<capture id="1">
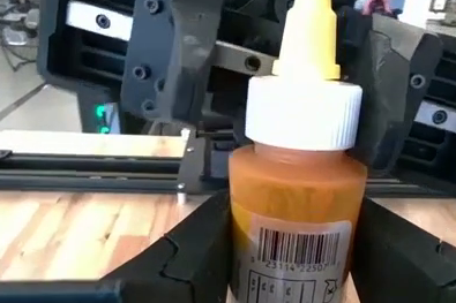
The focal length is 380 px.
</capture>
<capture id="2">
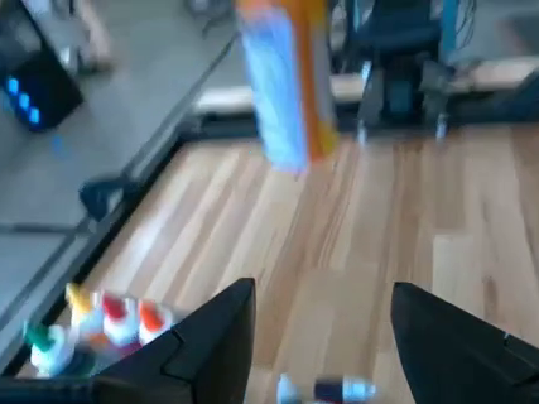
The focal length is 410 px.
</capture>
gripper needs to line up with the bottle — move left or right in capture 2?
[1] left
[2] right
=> [1]
